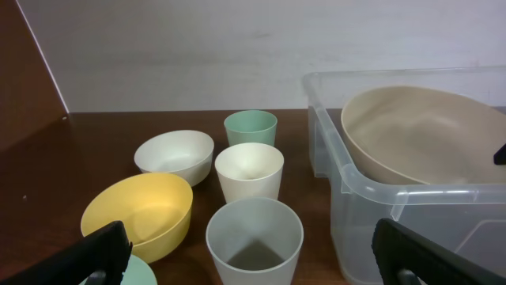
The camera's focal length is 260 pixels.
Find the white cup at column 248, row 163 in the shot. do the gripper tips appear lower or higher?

lower

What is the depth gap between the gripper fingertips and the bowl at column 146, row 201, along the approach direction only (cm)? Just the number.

20

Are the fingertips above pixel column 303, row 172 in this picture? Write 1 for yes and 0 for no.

0

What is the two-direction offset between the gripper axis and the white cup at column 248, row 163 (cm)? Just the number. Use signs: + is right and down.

[-1, 10]

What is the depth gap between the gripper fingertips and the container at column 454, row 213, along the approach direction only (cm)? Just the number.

7

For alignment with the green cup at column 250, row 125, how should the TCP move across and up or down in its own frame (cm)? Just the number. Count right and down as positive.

[-1, 8]

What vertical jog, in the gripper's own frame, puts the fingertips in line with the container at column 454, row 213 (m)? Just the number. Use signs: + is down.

0.05

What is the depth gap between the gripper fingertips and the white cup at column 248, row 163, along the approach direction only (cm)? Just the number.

21

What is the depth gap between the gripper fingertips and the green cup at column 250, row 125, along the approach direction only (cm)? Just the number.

31

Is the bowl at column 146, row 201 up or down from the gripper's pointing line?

down

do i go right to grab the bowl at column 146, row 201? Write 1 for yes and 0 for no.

0

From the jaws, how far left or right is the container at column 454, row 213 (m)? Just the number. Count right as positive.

0.14

